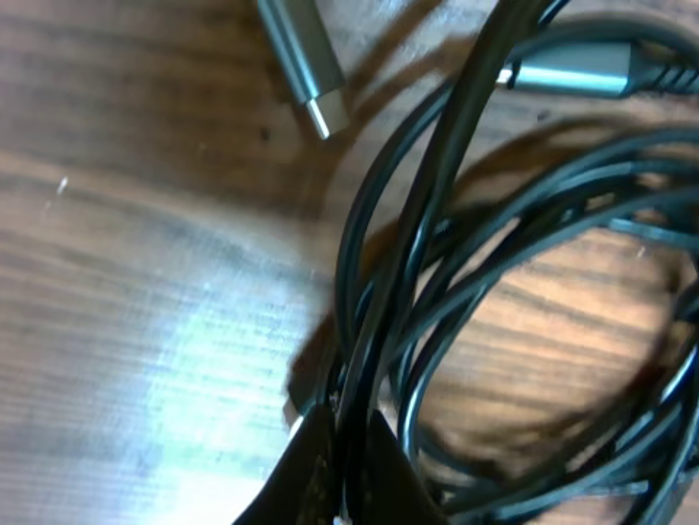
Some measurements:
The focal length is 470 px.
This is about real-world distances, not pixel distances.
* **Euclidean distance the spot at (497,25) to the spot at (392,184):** 1.4 inches
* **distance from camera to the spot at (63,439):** 4.9 inches
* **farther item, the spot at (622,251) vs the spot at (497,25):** the spot at (622,251)
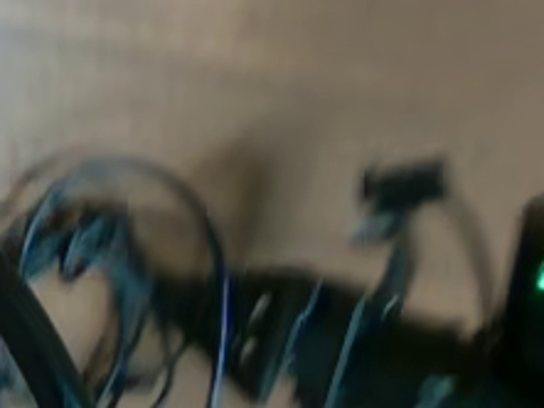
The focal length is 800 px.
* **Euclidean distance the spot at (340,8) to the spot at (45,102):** 8.5 inches
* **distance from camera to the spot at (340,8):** 20.4 inches
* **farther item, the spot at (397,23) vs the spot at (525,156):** the spot at (525,156)
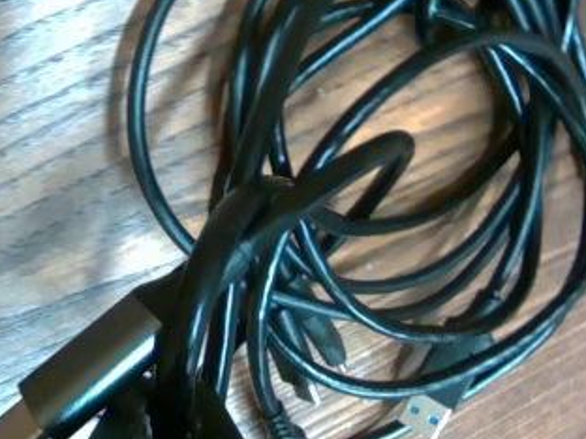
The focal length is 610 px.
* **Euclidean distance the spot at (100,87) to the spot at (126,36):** 0.5 inches
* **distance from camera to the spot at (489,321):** 7.7 inches
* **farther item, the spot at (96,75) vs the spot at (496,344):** the spot at (496,344)
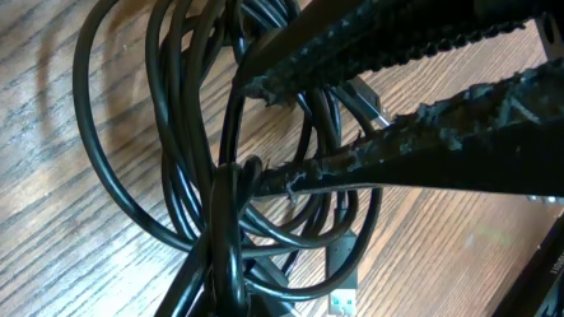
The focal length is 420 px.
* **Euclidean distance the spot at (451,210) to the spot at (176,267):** 8.9 inches
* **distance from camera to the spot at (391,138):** 3.3 inches
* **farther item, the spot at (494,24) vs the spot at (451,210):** the spot at (451,210)
